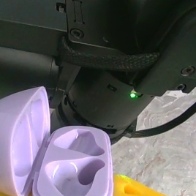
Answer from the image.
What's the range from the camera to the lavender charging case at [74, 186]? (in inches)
The lavender charging case at [74, 186] sits about 3.0 in away.
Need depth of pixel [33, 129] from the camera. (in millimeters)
I'd estimate 82 mm.
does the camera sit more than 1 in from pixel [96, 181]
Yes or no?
yes
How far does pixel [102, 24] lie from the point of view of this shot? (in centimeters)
Looks like 15.5 cm.
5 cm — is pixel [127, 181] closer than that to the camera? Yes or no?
no
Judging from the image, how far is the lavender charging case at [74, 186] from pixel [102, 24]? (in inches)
About 3.9 in, straight-line.
